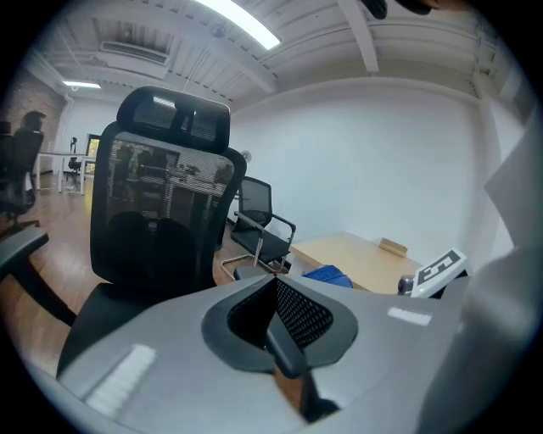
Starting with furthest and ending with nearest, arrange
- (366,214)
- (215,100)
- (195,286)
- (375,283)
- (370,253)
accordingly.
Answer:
(215,100)
(366,214)
(370,253)
(195,286)
(375,283)

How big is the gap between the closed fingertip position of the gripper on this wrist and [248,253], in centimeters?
172.7

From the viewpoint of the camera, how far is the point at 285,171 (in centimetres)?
175.1

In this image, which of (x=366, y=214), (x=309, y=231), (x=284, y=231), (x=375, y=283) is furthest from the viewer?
(x=284, y=231)

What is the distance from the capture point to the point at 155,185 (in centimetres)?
29.9

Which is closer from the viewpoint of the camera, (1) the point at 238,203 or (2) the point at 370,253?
(2) the point at 370,253

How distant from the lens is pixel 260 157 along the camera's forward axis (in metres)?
2.091

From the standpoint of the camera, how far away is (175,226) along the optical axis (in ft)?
1.118

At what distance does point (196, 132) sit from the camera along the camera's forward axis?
31.2 centimetres

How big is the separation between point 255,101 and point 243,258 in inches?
122.78

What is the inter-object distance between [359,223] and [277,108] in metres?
2.269

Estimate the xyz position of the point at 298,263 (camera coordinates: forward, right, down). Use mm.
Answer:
(449, 98, 185)

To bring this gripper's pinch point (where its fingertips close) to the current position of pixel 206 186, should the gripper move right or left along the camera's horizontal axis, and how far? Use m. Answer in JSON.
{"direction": "left", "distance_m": 0.218}

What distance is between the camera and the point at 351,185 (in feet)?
3.913

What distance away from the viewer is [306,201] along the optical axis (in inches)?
59.98

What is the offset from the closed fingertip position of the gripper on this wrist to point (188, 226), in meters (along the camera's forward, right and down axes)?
(0.252, -0.270, -0.011)

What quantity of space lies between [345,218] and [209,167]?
4.258ft

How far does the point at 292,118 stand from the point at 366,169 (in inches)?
53.04

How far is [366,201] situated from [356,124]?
2.953ft

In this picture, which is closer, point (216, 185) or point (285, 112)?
point (216, 185)

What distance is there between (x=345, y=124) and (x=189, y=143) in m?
1.657

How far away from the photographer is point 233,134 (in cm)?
279.0

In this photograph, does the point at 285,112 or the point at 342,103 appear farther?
the point at 285,112

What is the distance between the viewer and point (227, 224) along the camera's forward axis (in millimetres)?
2573

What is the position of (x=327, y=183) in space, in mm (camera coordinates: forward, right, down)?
(1360, 635, -337)

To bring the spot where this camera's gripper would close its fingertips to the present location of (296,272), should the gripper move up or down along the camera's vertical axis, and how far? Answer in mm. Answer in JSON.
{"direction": "down", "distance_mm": 170}

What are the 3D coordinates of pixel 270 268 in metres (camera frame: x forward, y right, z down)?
(1.498, -0.019, 0.678)
